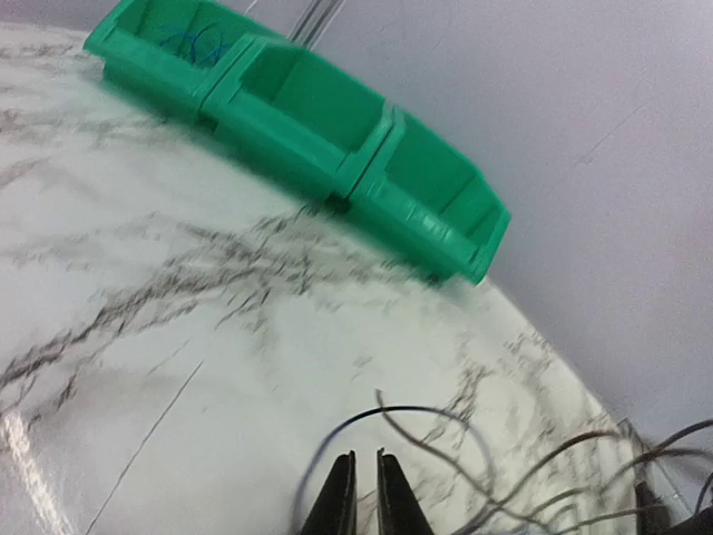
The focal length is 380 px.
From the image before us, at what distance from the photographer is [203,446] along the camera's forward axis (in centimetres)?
10.6

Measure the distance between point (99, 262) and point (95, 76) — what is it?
21.4cm

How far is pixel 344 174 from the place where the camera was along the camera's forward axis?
24.7 centimetres

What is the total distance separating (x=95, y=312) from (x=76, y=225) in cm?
4.9

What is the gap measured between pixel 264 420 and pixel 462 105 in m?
0.437

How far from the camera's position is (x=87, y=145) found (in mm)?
169

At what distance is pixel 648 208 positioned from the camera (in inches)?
13.16

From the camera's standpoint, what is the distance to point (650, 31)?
286mm

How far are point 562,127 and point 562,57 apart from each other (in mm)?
90

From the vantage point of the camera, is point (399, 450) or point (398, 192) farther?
point (398, 192)

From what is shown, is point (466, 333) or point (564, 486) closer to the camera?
point (564, 486)

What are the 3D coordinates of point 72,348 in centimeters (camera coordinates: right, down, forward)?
(-9.8, 2.5, 9.9)

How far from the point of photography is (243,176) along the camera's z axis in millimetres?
245

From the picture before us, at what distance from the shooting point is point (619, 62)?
318 millimetres

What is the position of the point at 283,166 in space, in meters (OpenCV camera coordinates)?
(-0.056, -0.076, 0.254)

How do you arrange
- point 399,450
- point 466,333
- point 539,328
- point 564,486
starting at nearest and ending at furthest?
point 399,450, point 564,486, point 466,333, point 539,328

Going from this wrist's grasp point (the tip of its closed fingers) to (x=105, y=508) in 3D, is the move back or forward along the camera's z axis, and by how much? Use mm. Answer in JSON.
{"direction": "back", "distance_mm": 20}

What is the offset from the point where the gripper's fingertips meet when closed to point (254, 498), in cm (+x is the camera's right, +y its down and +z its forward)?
(-3.6, 1.9, 1.1)

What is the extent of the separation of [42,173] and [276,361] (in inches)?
5.95

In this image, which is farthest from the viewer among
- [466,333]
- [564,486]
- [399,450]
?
[466,333]

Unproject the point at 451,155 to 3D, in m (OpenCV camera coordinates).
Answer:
(0.096, -0.130, 0.388)

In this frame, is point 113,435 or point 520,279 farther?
point 520,279

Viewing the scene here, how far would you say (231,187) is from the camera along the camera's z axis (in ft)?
0.743

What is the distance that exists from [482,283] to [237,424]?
302 millimetres

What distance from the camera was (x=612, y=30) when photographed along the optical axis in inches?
12.27

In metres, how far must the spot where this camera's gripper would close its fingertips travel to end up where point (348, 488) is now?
0.019

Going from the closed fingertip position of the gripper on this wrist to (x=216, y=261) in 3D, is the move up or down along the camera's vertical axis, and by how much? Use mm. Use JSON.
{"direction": "up", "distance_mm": 60}
